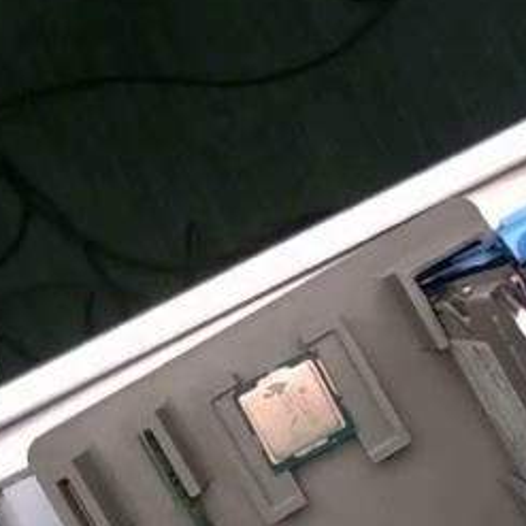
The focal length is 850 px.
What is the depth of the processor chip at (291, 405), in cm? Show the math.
Actual span: about 3.6 cm
Edge pixels: (273, 372), (317, 452)
Span in pixels = sqrt((317 - 273)^2 + (452 - 372)^2) = 91 px
Depth = focal length * actual span / span in pixels = 850 * 3.6 / 91 = 33.6 cm
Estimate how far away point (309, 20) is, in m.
1.142
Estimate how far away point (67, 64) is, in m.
1.135
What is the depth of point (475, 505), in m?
0.340
